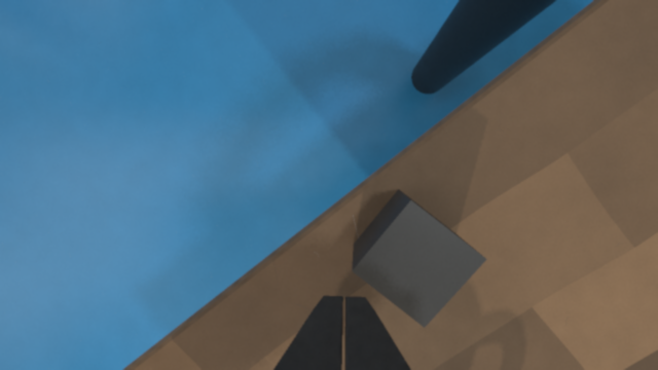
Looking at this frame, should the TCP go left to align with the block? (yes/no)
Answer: no
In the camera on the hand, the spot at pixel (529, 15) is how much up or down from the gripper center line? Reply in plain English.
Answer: Looks like 182 millimetres up.
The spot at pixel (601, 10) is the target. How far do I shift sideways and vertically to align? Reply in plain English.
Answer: Roughly 117 millimetres to the right and 114 millimetres up.
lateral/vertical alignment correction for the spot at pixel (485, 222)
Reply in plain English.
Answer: It needs 72 millimetres to the right and 14 millimetres up.
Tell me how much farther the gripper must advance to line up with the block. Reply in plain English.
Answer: Approx. 19 millimetres.
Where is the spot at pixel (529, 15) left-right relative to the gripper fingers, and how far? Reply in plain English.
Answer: 206 millimetres to the right, roughly.
